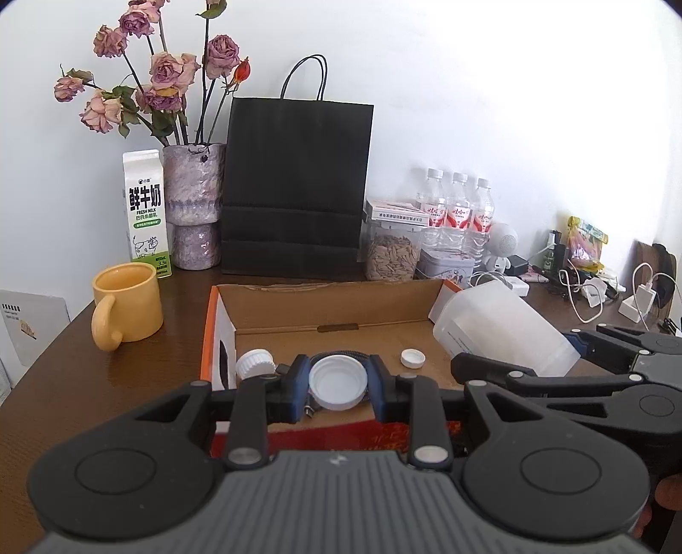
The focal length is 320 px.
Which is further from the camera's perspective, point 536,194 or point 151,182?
point 536,194

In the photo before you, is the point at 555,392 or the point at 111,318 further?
the point at 111,318

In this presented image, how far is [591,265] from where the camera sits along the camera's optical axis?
0.730m

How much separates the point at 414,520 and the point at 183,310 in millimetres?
467

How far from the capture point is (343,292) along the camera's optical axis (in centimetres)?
41.5

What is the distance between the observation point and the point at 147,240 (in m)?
0.482

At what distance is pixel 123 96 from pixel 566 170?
1.043 m

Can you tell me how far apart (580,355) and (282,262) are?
1.649ft

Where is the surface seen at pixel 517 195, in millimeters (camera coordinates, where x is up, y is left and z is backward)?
(223, -445, -686)

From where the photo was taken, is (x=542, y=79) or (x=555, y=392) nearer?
(x=555, y=392)

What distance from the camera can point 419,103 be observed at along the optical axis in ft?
1.920

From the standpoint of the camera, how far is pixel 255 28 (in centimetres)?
48.2

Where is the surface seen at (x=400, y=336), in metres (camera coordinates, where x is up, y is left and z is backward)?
(-0.071, -0.085, -0.429)

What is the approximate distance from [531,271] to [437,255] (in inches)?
13.38

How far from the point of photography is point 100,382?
0.890ft

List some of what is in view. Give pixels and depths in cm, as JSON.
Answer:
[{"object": "box", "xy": [333, 307], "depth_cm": 42.0}, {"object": "tub", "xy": [503, 328], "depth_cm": 16.3}, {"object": "small cap", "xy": [412, 358], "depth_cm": 37.4}, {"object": "ribbed cap", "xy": [255, 362], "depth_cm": 29.6}, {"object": "table", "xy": [85, 384], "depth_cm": 26.1}, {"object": "white lid", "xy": [339, 388], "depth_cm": 13.3}]

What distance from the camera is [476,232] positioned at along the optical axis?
0.662 metres

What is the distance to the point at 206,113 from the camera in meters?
0.527
